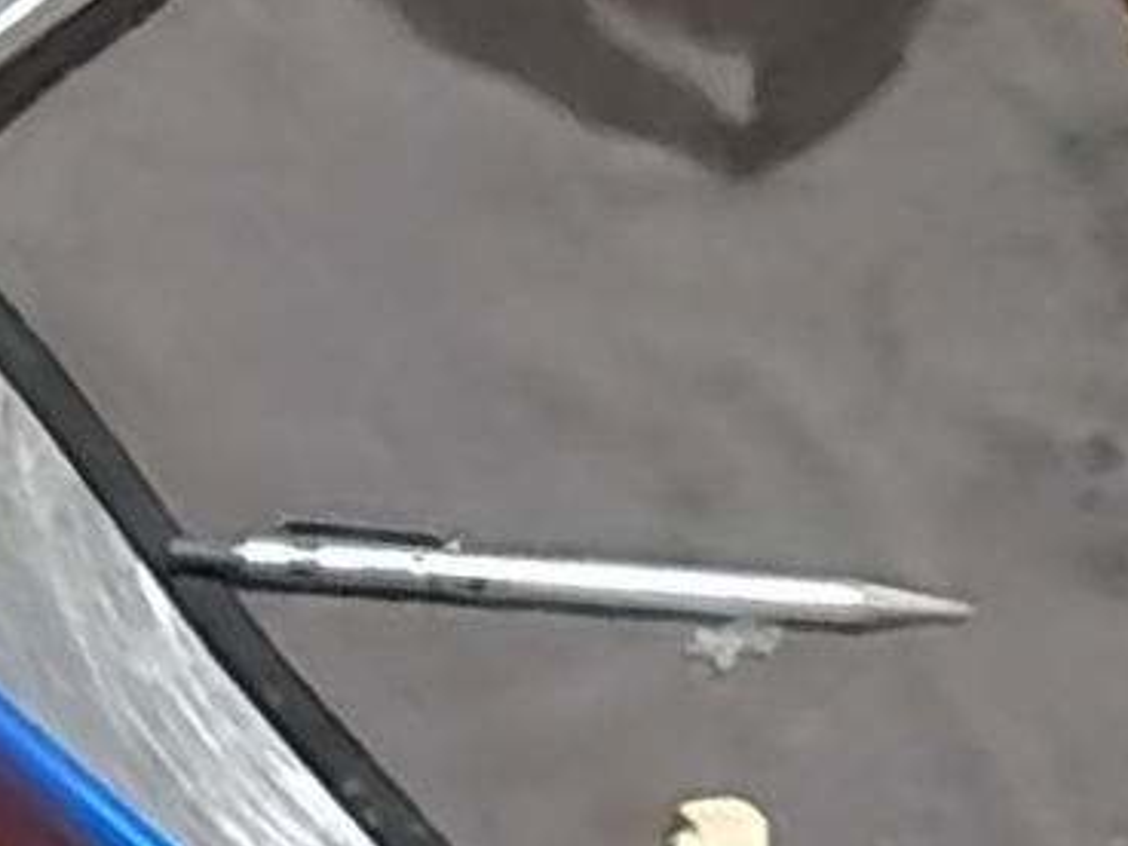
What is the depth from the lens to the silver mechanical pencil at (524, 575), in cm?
40.2
